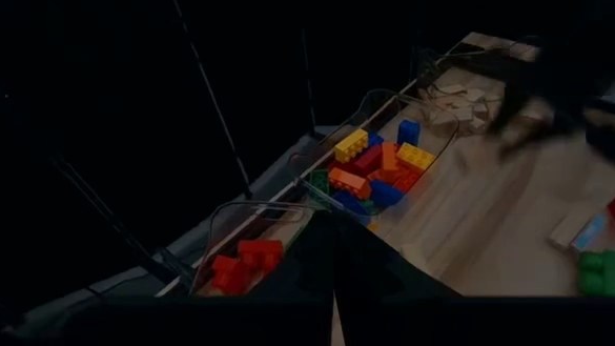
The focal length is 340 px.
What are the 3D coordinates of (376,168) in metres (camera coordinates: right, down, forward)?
(0.120, -0.007, 0.595)

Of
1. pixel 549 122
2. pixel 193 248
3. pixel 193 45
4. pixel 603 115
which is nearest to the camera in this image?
pixel 549 122

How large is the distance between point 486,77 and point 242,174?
123.5cm

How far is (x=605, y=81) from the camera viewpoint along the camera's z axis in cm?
33.7

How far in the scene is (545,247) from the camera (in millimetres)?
494

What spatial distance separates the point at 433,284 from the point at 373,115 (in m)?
0.63

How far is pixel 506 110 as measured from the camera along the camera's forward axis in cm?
42.5

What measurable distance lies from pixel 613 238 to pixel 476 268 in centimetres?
20.7

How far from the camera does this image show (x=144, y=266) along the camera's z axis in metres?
1.54

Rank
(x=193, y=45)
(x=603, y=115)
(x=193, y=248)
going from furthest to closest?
1. (x=193, y=248)
2. (x=193, y=45)
3. (x=603, y=115)

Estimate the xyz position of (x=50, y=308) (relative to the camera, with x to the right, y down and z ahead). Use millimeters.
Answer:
(-1057, 559, 1373)

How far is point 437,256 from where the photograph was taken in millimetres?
502

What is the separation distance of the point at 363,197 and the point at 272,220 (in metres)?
0.15

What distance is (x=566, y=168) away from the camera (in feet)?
1.93

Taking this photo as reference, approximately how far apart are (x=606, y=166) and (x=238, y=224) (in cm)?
63.2

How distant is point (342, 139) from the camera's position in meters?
0.63

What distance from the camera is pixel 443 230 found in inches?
20.83

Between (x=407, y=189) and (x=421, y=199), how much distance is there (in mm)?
34

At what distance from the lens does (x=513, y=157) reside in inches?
24.38

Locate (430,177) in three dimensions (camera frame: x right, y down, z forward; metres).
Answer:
(0.216, 0.007, 0.602)

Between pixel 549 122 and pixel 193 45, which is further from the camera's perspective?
pixel 193 45

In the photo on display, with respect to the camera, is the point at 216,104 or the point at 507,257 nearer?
the point at 507,257

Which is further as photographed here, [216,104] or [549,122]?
[216,104]
